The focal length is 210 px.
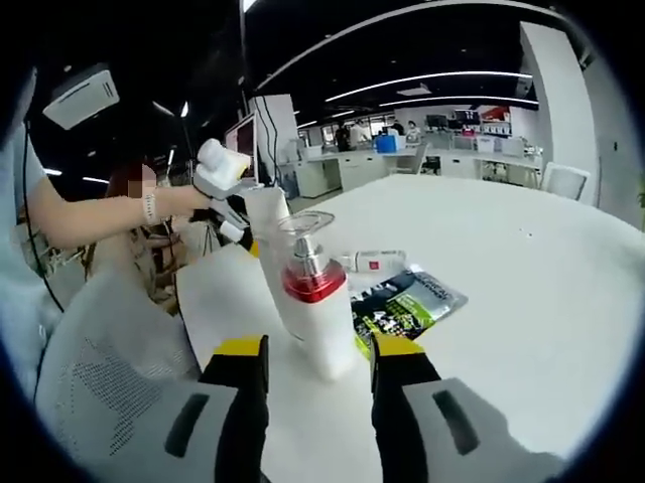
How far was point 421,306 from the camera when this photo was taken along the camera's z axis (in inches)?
9.54

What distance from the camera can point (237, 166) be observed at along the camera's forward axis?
0.265m

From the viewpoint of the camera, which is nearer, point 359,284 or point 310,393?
point 310,393

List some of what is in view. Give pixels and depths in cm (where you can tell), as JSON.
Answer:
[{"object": "tall white tube", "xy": [266, 229], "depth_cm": 16.1}, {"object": "table", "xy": [524, 262]}, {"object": "grey mesh chair", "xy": [91, 387]}, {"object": "white pump bottle", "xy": [314, 307], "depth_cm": 13.4}, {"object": "sachet", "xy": [408, 300], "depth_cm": 25.7}]

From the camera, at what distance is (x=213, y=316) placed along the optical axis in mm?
303

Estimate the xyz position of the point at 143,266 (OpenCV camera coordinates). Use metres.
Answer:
(-0.608, 0.087, 0.537)

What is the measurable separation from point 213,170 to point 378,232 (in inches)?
14.28

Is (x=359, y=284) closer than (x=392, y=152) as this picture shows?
Yes

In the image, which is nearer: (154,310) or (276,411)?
(276,411)

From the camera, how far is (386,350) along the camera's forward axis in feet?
0.283

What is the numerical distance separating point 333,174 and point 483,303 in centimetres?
387.4

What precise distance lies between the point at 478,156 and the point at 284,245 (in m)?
2.517

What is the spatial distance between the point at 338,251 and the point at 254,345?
34.8cm

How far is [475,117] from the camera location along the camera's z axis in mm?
3036

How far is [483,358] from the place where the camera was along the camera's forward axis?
148mm

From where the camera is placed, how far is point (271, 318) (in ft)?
0.935

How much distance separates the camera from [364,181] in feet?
9.318

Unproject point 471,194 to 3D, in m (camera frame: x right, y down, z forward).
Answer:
(0.533, -0.164, 0.604)
